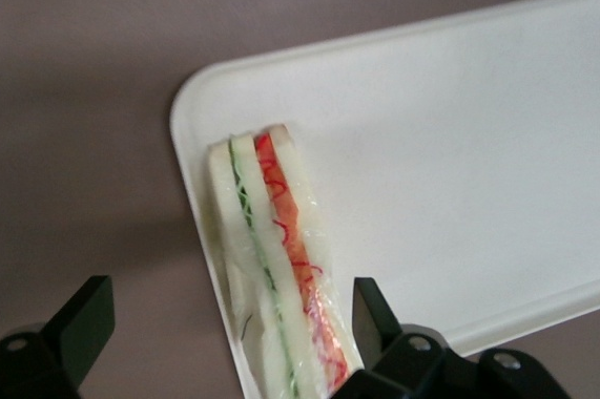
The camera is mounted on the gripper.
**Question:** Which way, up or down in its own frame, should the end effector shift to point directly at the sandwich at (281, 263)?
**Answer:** down

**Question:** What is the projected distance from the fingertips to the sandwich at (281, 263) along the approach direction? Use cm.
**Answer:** 6.5

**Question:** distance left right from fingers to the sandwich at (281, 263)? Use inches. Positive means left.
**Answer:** -0.8

